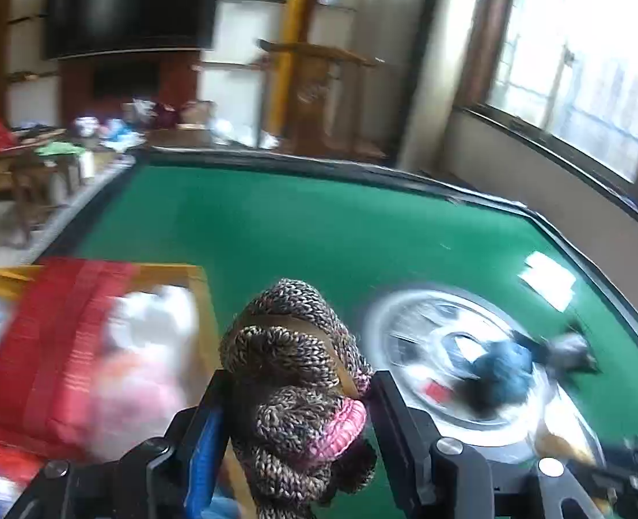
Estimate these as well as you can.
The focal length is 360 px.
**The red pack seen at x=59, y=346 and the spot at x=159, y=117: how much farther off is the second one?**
1.835 meters.

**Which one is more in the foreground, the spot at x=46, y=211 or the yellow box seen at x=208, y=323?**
The yellow box seen at x=208, y=323.

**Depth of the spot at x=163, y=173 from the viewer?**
0.524 meters.

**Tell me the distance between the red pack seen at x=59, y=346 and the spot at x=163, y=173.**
0.414 meters.

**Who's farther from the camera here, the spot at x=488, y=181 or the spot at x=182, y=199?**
The spot at x=488, y=181.

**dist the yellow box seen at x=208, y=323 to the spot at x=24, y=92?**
2.902 meters.

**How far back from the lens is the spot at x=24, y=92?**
1.742 meters.

